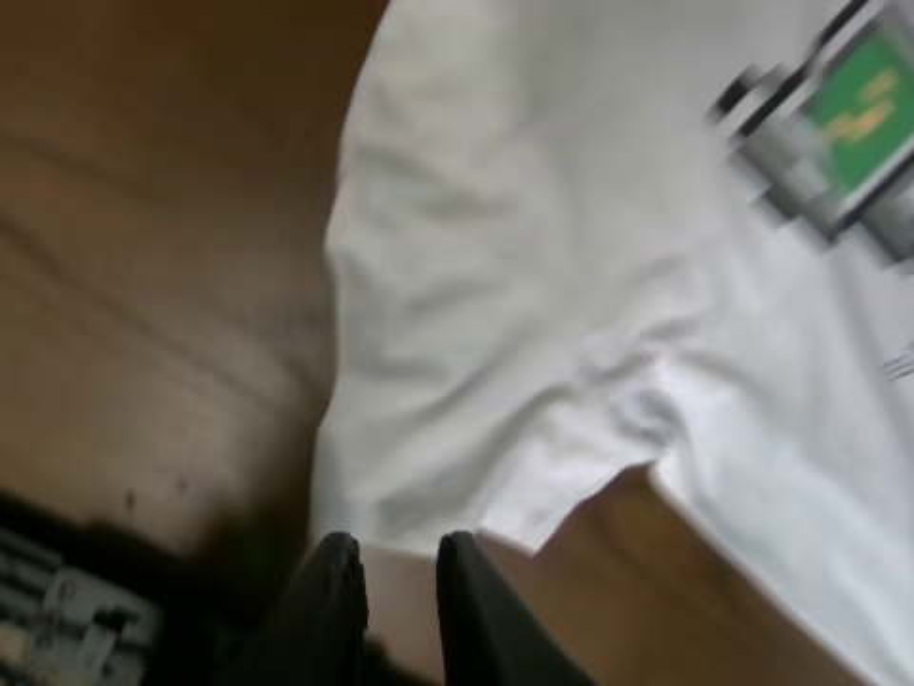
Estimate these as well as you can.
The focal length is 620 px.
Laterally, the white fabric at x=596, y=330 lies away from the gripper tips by ten centimetres to the right.
